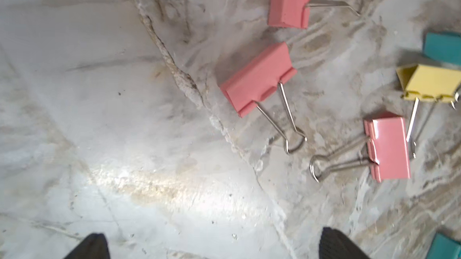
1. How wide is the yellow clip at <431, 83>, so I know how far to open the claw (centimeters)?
About 2.8cm
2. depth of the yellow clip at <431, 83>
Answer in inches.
About 8.4in
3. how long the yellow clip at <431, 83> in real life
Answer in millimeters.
About 51mm
